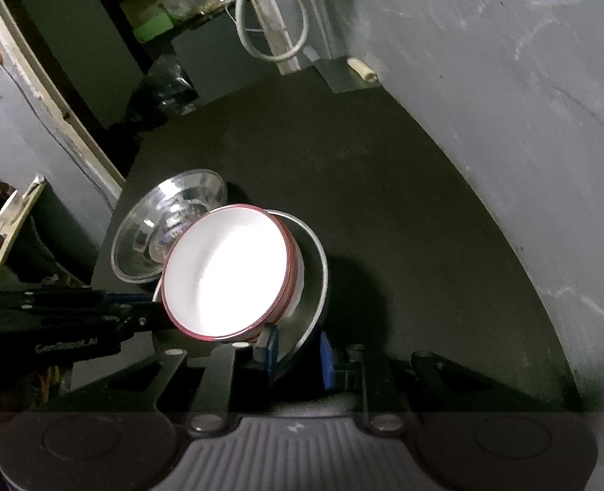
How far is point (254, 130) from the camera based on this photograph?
459mm

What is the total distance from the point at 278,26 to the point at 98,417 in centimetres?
92.9

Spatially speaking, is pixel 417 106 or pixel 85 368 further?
pixel 417 106

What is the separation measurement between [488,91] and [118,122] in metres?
2.043

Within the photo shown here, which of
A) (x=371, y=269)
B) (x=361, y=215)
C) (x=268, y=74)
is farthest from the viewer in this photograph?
(x=268, y=74)

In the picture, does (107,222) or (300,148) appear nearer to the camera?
(300,148)

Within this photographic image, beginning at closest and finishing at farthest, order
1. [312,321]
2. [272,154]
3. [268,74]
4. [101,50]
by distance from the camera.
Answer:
[312,321] → [272,154] → [268,74] → [101,50]

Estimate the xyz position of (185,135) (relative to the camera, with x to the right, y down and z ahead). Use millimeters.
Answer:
(-223, -212, 535)

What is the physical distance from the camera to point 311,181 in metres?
0.343

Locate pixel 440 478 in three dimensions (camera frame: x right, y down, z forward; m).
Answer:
(0.023, 0.038, 0.036)

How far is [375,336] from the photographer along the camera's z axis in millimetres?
217

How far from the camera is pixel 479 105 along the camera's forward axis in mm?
210

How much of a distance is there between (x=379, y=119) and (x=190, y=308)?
346 mm

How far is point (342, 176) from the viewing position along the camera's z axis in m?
0.333

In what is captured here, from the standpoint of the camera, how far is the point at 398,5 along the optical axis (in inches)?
9.95

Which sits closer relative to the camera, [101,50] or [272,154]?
[272,154]

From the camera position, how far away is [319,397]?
0.198 m

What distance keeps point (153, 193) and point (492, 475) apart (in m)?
0.431

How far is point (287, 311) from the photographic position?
158 millimetres

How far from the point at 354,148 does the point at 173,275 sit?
0.270 meters

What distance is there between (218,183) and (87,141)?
0.878 metres

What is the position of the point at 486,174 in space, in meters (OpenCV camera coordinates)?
(0.171, -0.067, 0.243)

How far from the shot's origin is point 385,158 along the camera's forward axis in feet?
1.093
